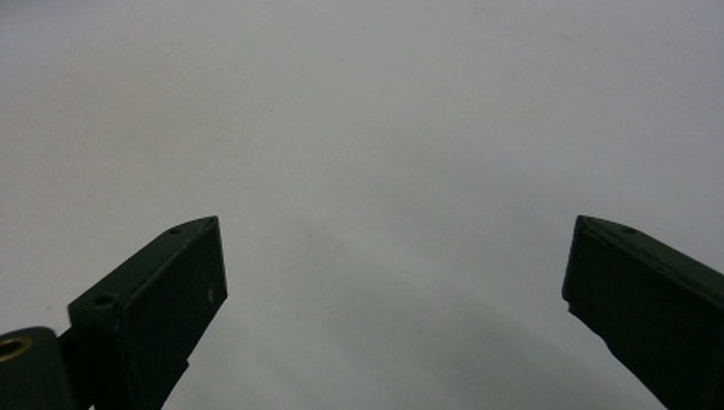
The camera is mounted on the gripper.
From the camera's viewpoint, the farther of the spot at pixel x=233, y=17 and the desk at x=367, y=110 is the spot at pixel x=233, y=17.
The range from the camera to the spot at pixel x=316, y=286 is 0.14 meters.
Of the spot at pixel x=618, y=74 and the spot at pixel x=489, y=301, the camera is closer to the spot at pixel x=489, y=301.
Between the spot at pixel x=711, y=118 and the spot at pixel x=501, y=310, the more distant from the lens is the spot at pixel x=711, y=118.
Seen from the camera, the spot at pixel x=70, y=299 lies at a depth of 0.14 meters.
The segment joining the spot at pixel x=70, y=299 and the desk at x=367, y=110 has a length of 0.15 meters.
